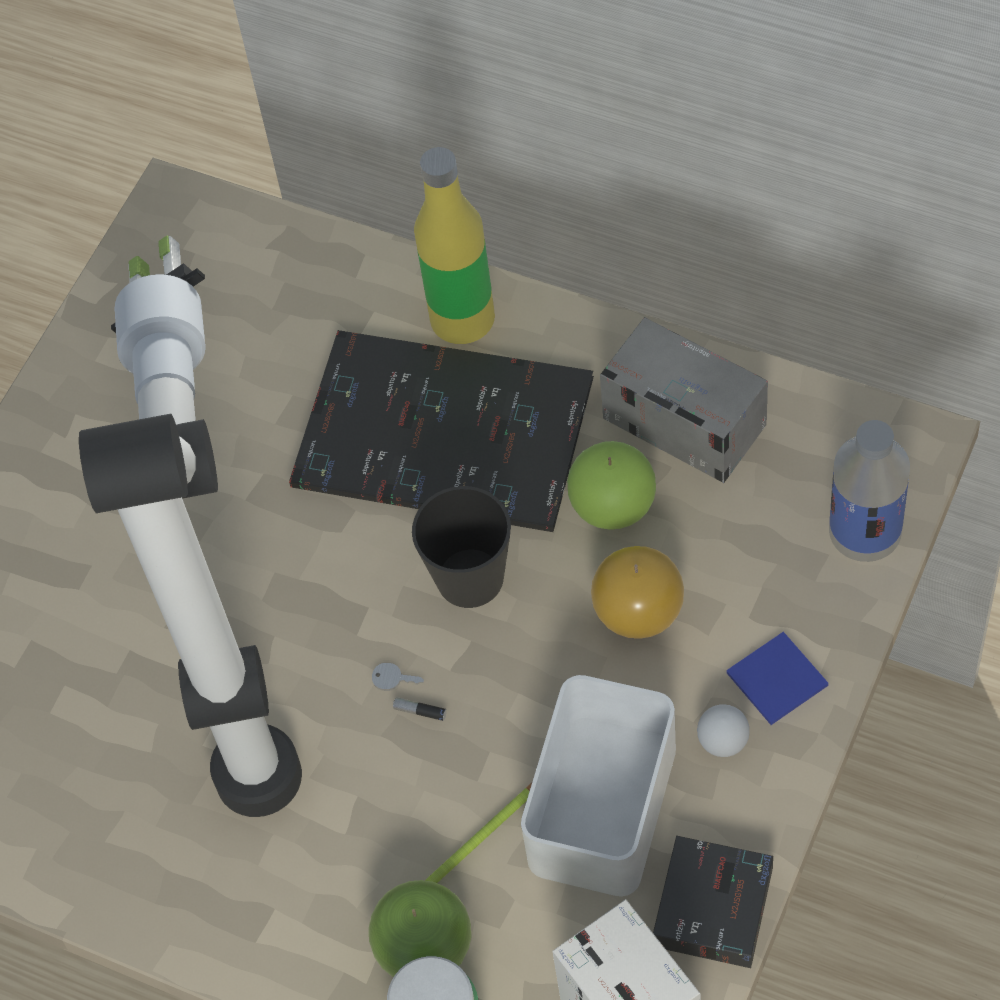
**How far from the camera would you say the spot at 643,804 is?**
approx. 2.03 m

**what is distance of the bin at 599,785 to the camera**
approx. 2.04 m

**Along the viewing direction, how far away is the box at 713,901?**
approx. 1.96 m

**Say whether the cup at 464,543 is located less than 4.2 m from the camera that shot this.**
yes

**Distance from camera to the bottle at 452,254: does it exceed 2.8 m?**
no

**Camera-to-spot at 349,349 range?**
approx. 2.27 m

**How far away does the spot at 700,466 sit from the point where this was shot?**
approx. 2.18 m

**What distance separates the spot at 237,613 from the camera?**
approx. 2.15 m

